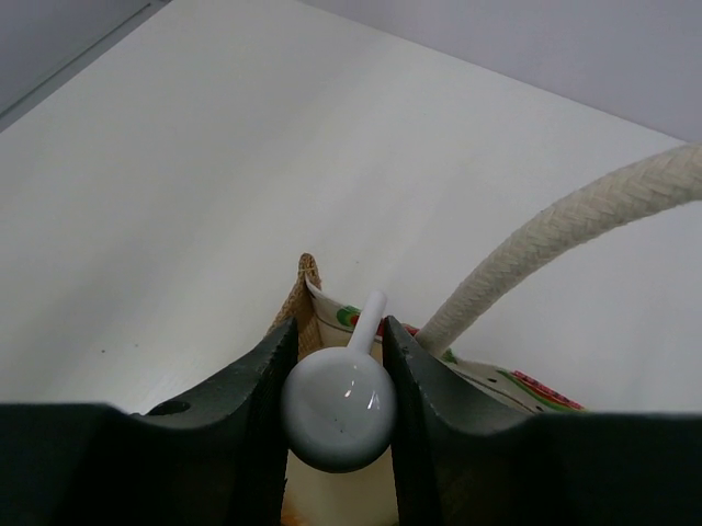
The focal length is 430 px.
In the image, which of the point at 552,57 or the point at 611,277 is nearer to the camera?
the point at 611,277

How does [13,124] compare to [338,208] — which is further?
[13,124]

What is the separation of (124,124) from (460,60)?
0.345 metres

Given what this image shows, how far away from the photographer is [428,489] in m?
0.073

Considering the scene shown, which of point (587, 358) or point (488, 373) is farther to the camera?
point (587, 358)

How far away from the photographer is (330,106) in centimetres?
41.9

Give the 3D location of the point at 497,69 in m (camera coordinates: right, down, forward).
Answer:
(0.149, -0.200, 0.433)

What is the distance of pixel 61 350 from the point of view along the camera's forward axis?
1.024 feet

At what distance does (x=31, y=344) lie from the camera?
314mm

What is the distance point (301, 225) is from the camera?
14.07 inches

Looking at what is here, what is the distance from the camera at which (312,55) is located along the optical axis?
17.88 inches

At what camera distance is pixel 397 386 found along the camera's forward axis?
112mm

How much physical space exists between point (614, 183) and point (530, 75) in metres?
0.406

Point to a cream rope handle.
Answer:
[570, 225]

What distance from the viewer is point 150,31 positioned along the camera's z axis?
48.3 centimetres

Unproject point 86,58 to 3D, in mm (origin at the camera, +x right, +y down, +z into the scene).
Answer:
(-312, -246, 501)

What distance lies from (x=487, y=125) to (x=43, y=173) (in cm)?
41.5

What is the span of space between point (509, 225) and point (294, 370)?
11.34 inches
